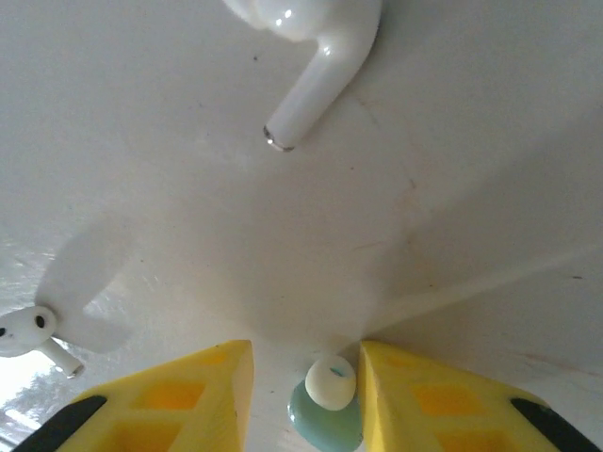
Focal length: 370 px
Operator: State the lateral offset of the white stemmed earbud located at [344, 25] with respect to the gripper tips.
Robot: Right by 0.5 cm.
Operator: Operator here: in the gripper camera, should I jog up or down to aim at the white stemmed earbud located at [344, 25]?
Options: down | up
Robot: up
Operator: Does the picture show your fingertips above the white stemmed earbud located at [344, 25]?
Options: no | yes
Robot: no
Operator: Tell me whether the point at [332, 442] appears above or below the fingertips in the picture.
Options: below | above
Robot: below
